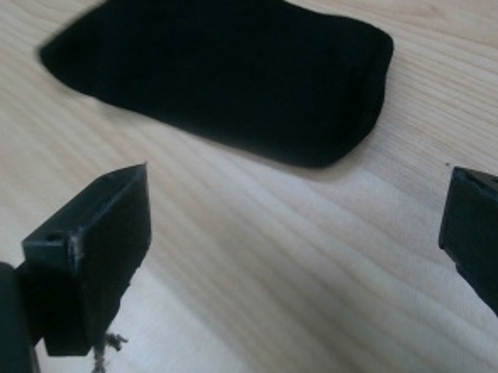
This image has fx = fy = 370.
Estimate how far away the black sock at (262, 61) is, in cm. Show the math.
Real size ~ 14.8 cm
Opposite edges: (100, 5), (381, 102)
Size in pixels = sqrt((381 - 100)**2 + (102 - 5)**2) = 297 px
Distance from the camera = focal length * real size / size in pixels = 370 * 14.8 / 297 = 18.4 cm
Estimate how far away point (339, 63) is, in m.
0.166
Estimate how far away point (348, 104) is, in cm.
16.0
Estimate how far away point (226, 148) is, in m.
0.167
